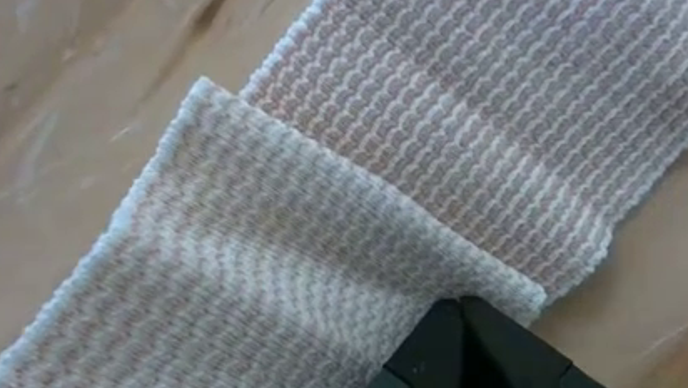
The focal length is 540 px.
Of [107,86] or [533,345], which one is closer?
[533,345]

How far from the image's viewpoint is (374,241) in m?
0.098

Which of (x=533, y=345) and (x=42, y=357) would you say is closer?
(x=533, y=345)

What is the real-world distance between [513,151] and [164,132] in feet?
0.214

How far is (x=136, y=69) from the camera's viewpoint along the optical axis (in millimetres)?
105

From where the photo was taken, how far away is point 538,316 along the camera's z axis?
0.103m

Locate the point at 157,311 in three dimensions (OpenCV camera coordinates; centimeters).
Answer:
(-3.2, 2.1, 9.8)

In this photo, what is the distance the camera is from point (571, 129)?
0.099 m

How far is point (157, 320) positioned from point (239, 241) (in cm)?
2.0

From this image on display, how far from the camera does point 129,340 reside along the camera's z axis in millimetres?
98

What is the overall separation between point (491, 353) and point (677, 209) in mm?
58

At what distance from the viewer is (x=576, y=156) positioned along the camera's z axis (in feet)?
0.326

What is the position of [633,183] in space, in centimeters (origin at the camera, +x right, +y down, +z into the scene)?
(5.6, -0.2, 10.0)

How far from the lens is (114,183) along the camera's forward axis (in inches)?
4.21

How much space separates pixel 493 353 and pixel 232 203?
0.170 feet

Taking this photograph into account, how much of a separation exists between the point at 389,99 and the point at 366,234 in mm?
25

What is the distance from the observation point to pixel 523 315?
0.100 metres

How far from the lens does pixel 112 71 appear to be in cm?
10.5

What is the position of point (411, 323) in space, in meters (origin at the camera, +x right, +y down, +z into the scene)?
(0.013, 0.025, 0.101)

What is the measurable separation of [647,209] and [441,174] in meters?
0.044
